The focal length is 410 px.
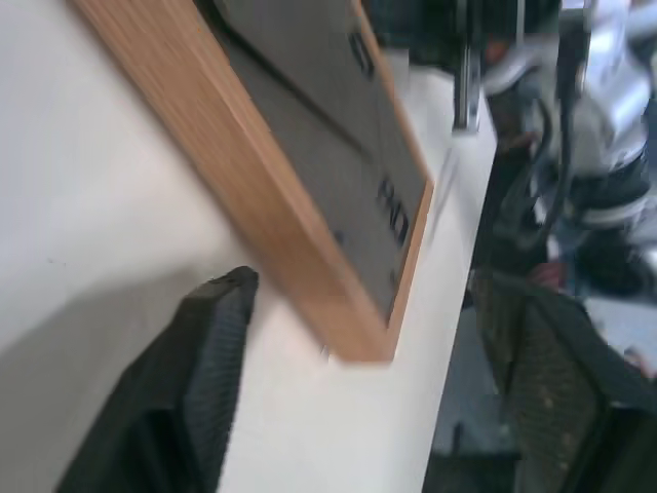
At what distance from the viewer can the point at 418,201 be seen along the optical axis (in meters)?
0.210

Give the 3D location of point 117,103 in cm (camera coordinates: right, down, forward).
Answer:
(-5.2, -3.6, 9.8)

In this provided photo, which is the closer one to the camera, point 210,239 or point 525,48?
point 210,239

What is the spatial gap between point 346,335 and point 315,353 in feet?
0.070

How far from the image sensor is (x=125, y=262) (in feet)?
0.308

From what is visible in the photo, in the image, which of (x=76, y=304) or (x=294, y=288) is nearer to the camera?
(x=76, y=304)

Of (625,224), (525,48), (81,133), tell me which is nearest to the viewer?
(81,133)

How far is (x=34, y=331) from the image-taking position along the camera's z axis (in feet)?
0.255

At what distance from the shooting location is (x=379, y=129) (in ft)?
0.578

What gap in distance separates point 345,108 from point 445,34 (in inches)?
3.76

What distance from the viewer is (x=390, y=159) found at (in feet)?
0.603

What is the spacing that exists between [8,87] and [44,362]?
0.181 feet

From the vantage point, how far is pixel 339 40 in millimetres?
153

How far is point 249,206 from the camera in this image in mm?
110

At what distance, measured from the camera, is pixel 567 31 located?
6.70 inches

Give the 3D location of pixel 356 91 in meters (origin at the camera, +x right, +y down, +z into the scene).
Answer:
(0.011, -0.062, 0.161)

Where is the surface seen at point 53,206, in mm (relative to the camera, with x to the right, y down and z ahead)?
(-58, -9, 84)

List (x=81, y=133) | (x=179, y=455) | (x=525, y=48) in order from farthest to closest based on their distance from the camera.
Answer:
(x=525, y=48) > (x=81, y=133) > (x=179, y=455)

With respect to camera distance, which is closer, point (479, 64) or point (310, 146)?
point (310, 146)

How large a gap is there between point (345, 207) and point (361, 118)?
4.9cm

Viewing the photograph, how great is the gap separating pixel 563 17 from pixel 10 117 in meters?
0.199

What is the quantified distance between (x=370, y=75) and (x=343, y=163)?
0.063 metres

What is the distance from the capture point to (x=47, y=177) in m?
0.084
